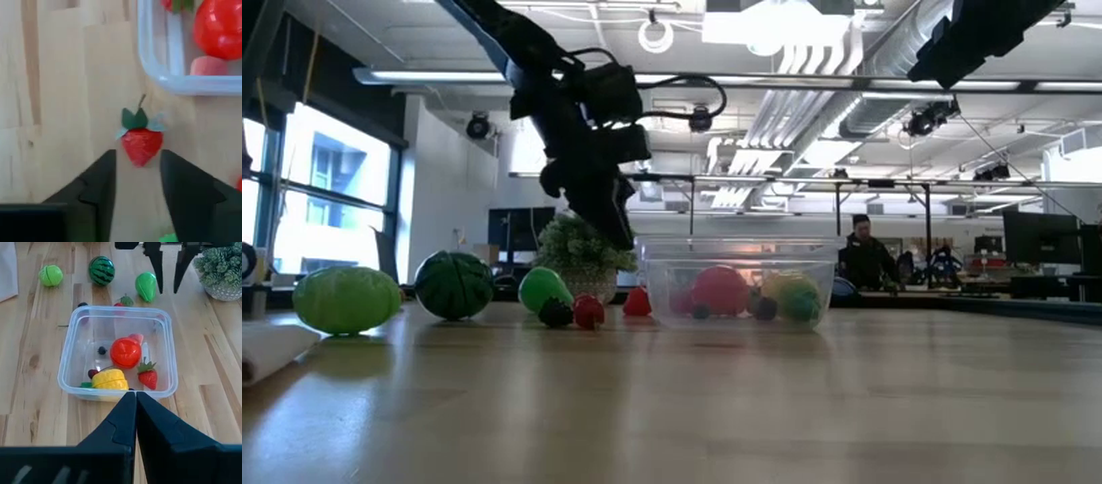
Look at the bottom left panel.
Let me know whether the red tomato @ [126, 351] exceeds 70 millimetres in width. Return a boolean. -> false
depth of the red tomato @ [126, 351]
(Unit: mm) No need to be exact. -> 367 millimetres
